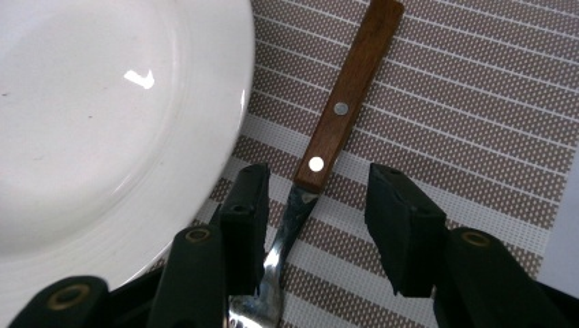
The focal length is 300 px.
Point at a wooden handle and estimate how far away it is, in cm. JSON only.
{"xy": [373, 38], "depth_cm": 13.8}
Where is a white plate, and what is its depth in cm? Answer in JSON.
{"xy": [126, 71], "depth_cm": 15.1}
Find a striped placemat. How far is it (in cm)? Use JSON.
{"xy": [469, 119], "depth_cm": 13.7}
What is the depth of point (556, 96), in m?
0.13
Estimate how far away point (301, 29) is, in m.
0.15
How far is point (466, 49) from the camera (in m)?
0.14
